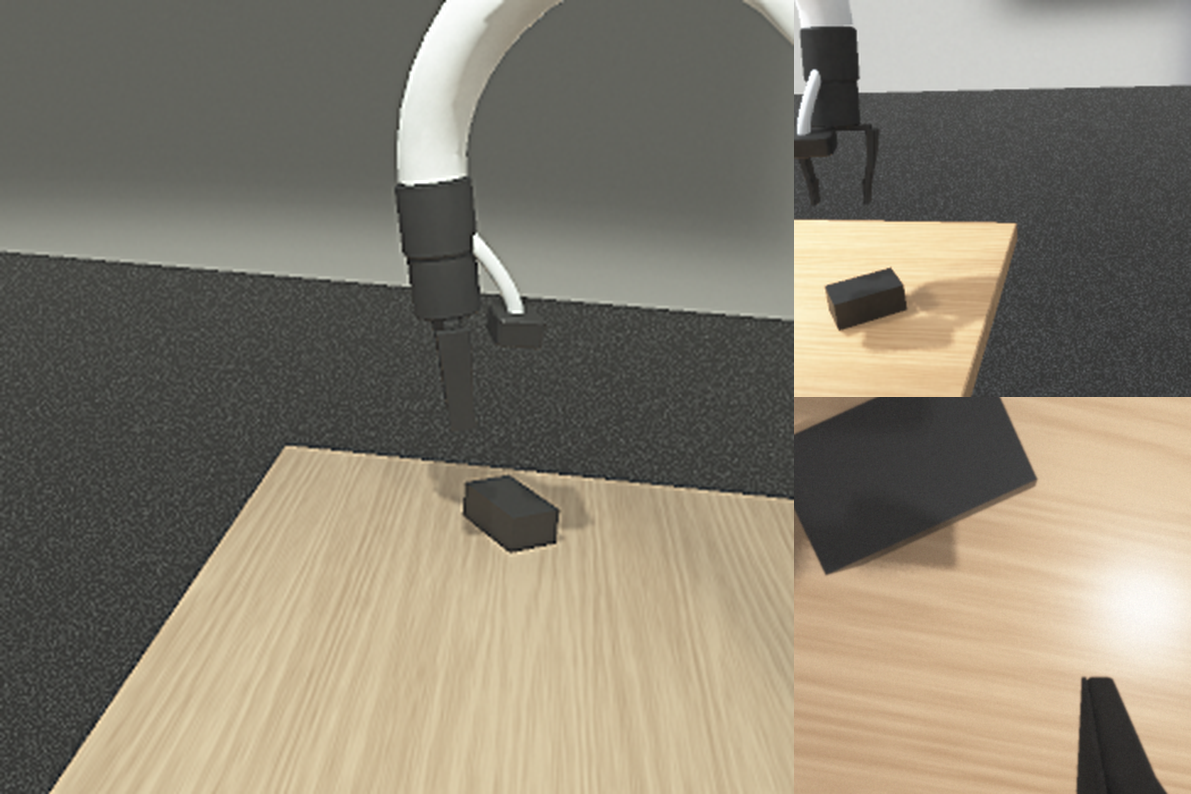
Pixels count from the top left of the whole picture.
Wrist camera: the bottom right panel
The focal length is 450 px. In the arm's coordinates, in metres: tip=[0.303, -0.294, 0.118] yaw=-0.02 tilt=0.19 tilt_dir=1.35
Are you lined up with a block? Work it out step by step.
Block: pixel (903, 465)
Going straight down, the gripper lands at: (979, 602)
Offset right in the picture ≈ -0.025 m
Offset up in the picture ≈ 0.057 m
Picture right, in the arm's axes = (cos(yaw), sin(yaw)) = (cos(-0.02), sin(-0.02)) = (1.000, -0.020)
Picture up, in the arm's axes = (-sin(yaw), cos(yaw)) = (0.020, 1.000)
Move = offset right * picture right + offset up * picture up = -0.025 * (1.000, -0.020) + 0.057 * (0.020, 1.000) = (-0.024, 0.058) m
Goal = tip + move = (0.303, -0.294) + (-0.024, 0.058) = (0.279, -0.236) m
Distance to move = sqrt((-0.024)^2 + 0.058^2) = 0.063 m
Lined up (within 0.02 m)? 0.063 >= 0.02, so no
